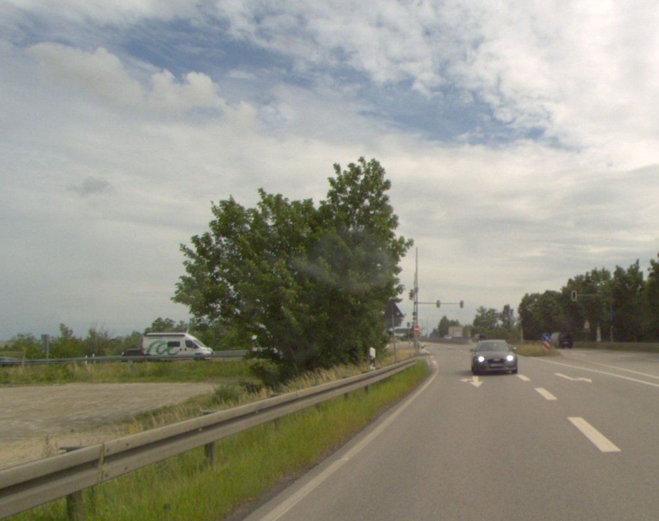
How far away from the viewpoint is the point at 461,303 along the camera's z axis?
71483 mm

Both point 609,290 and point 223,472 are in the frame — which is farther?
point 609,290

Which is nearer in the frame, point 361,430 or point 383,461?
point 383,461

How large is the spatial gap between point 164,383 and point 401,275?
24.9 m

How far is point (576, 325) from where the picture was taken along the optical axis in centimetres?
6672

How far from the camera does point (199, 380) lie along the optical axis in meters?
42.8

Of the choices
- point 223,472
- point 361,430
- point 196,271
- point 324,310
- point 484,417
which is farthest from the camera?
point 196,271

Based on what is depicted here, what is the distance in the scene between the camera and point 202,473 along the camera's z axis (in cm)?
659

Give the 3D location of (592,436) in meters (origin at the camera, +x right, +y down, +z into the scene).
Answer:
(4.09, 2.75, 7.51)

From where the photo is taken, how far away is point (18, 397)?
113 feet

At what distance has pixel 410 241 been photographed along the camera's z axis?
21510 millimetres

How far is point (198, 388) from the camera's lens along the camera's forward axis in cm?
3645

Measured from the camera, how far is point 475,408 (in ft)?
38.8

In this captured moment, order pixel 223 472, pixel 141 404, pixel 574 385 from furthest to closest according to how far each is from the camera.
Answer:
pixel 141 404, pixel 574 385, pixel 223 472

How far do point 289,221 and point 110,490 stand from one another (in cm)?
1717

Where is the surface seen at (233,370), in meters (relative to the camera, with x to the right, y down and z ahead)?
(-7.16, 8.89, 46.06)

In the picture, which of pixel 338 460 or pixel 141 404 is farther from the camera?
pixel 141 404

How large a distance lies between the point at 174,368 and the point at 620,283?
40441 mm

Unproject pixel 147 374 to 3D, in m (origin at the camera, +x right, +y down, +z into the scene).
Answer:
(-13.25, 9.05, 46.64)

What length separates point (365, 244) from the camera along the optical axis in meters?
22.6

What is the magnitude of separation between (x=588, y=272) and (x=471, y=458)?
59.5 m

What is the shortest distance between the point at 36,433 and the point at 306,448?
1760 centimetres

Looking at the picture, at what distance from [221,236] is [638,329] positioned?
43.0 meters
